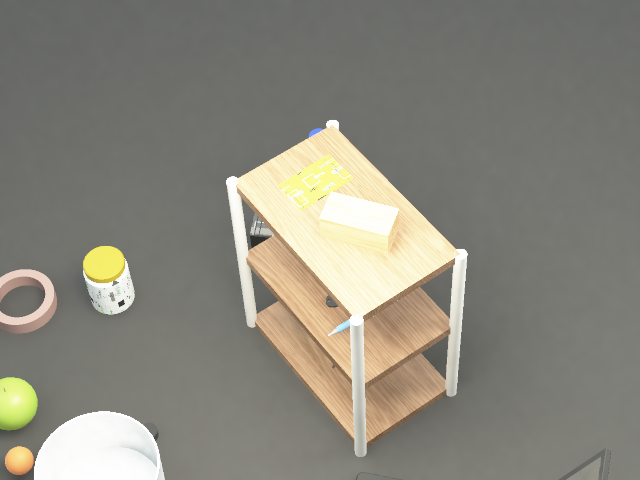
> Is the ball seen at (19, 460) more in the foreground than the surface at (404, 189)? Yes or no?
Yes.
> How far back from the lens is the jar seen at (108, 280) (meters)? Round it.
Depth: 2.1 meters.
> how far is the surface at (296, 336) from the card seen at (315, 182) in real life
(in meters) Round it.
0.3 meters
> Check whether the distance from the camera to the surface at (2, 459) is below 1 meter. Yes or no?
No.
